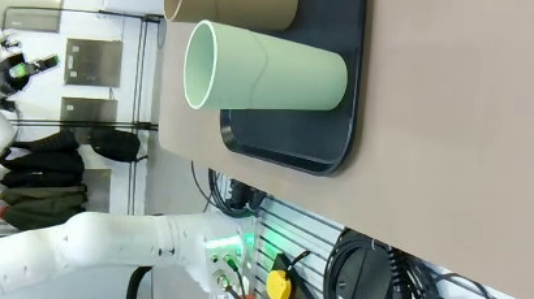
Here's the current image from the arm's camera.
Query: How wide should I open the fingers to get around the cup near (236, 68) (inches)?
Result: roughly 2.9 inches
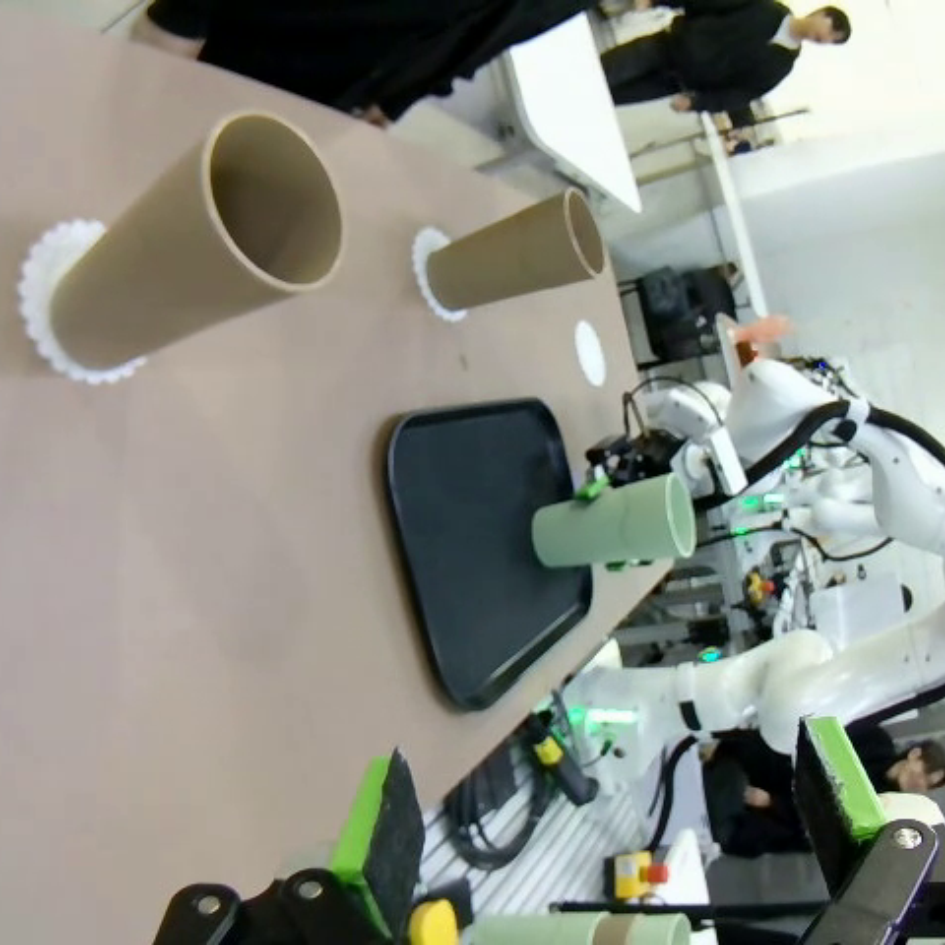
Query: How wide should I open the fingers to get around the green cup near (640, 520) (inches)?
Result: roughly 2.9 inches
